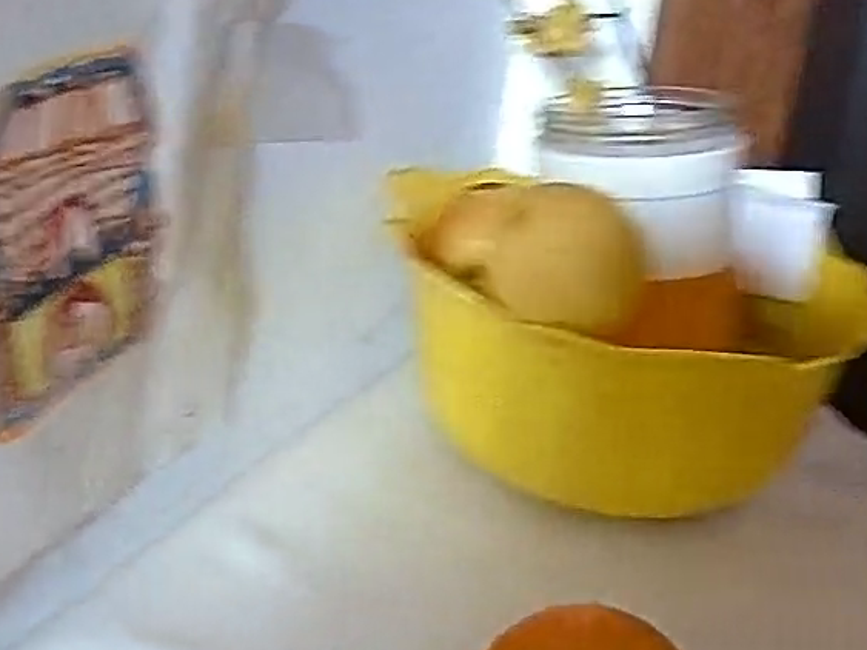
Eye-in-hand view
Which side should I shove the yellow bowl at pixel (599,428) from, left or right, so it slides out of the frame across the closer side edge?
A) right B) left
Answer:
B) left
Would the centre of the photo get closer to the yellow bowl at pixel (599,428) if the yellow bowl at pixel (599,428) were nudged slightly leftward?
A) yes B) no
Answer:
A) yes
